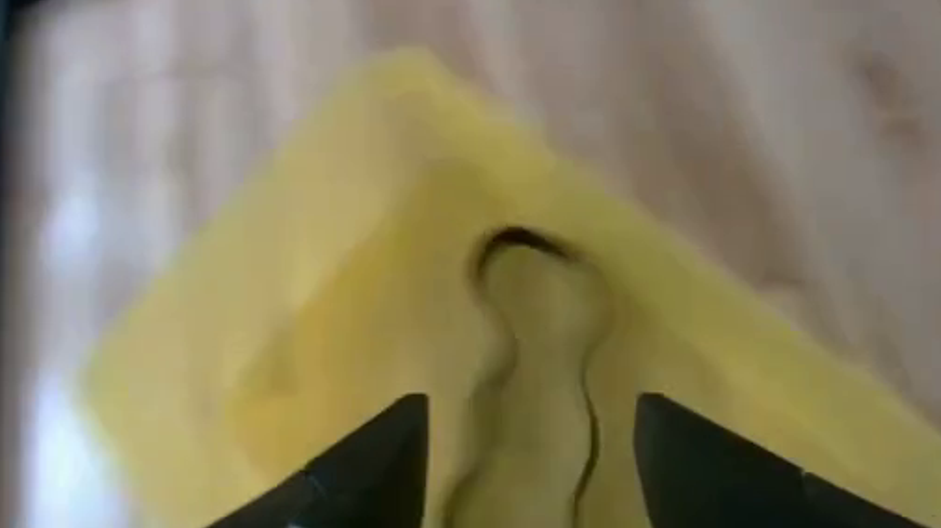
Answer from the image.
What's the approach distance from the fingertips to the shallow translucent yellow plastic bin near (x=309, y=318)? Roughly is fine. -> 17 cm
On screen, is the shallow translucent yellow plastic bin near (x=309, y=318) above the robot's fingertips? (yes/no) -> yes
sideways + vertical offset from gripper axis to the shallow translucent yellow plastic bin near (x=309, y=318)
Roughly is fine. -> 10 cm to the left and 4 cm down
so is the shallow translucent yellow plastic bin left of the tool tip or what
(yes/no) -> yes
